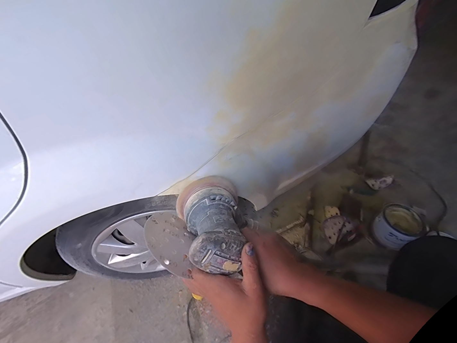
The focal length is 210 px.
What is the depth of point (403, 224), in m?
0.80
